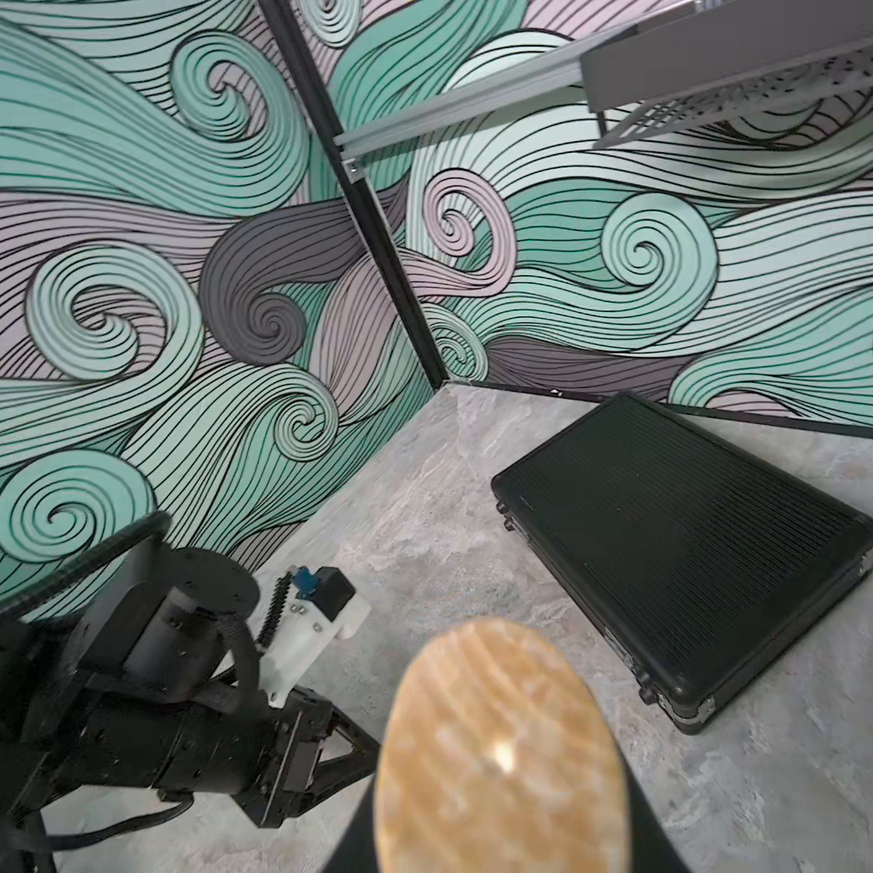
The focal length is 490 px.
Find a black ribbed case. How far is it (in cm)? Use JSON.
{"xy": [697, 550], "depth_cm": 41.3}
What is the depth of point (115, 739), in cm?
25.7
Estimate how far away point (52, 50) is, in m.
0.513
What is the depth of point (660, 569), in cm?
40.9
